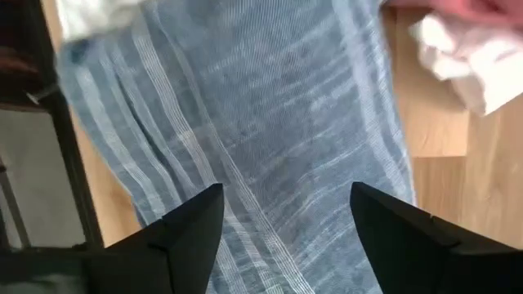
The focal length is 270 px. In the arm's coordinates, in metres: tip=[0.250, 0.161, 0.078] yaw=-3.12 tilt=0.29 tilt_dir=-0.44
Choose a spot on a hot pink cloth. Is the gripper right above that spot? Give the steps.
Hot pink cloth: at (480, 15)
Spot straight below the gripper: (314, 144)
Offset right in the image ~ 0.086 m
Offset up in the image ~ 0.080 m
Image right, in the arm's axes = (cos(yaw), sin(yaw)) = (cos(-3.12), sin(-3.12)) = (-1.000, -0.022)
Image up, in the arm's axes = (-sin(yaw), cos(yaw)) = (0.022, -1.000)
Move = offset right * image right + offset up * image up = 0.086 * (-1.000, -0.022) + 0.080 * (0.022, -1.000) = (-0.084, -0.082) m
New position = tip + move = (0.250, 0.161) + (-0.084, -0.082) = (0.166, 0.079) m
Distance to move = sqrt((-0.084)**2 + (-0.082)**2) = 0.117 m
Lined up (within 0.02 m)? 0.117 >= 0.02, so no
